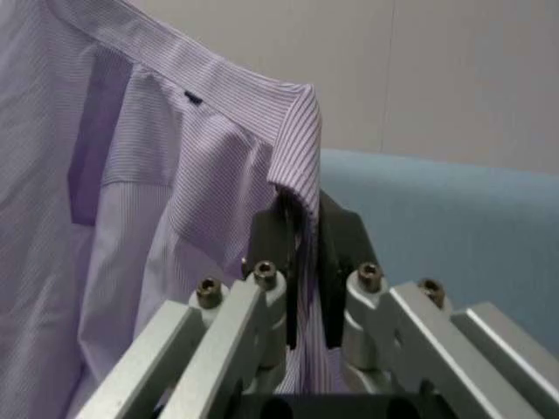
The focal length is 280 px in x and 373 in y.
Q: Say the depth of the point at (326, 127). No need to be exact.
A: roughly 635 millimeters
